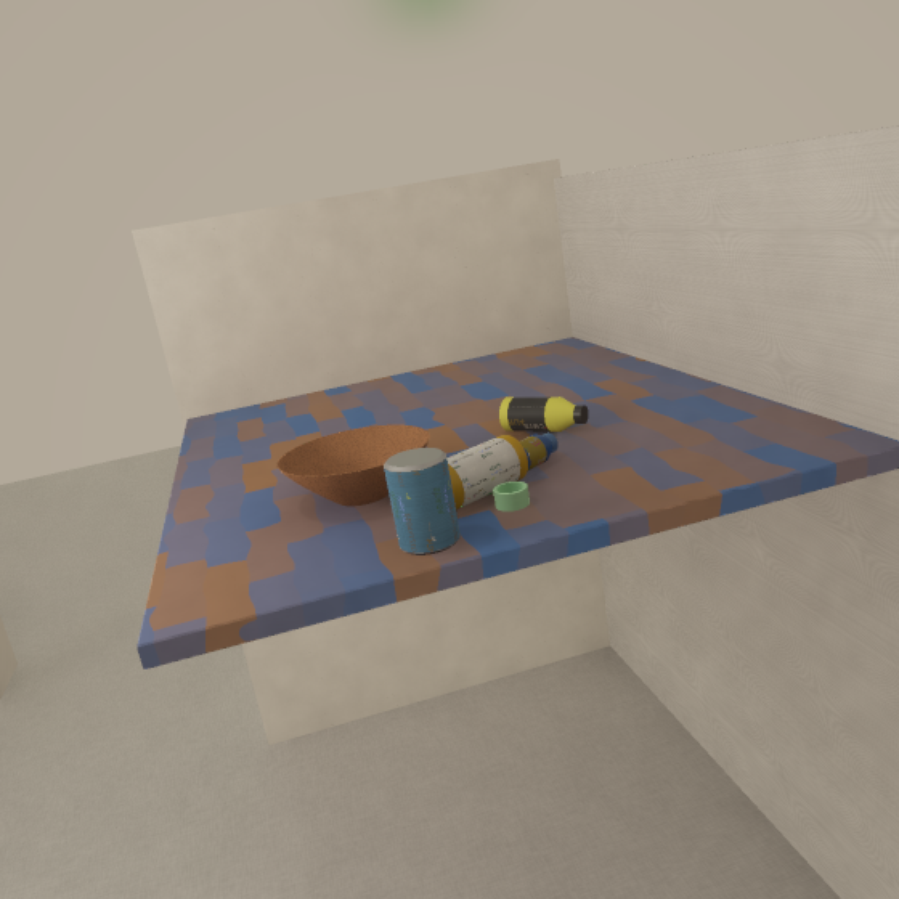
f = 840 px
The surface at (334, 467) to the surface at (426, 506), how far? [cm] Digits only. 34
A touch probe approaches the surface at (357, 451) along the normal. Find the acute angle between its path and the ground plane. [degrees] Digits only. 45
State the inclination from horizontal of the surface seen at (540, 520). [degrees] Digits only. 0
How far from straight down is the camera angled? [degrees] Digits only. 73
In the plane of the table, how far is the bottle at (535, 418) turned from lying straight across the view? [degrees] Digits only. 32
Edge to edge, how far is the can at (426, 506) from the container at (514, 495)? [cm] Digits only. 8
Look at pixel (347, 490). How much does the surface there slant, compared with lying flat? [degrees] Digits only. 45
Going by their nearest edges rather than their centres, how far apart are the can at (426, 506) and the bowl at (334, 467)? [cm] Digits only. 9
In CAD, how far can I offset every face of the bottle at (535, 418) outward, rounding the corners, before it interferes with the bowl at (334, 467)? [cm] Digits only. 18
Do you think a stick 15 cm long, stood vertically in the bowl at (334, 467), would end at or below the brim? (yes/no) no
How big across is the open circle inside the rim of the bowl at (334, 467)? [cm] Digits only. 22
